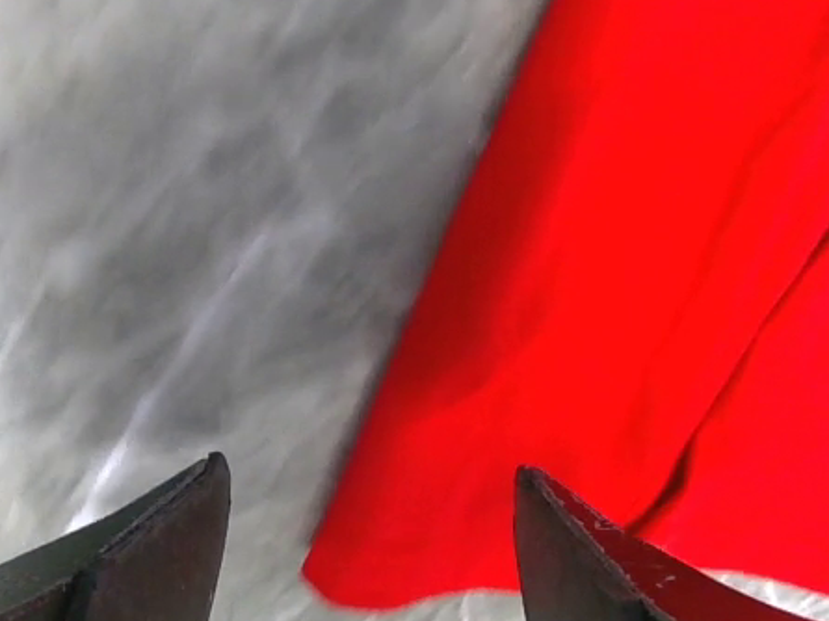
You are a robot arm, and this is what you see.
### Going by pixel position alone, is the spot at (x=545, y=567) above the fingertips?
no

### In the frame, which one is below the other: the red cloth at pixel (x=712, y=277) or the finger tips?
the finger tips

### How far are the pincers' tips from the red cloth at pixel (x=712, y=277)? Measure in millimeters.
103

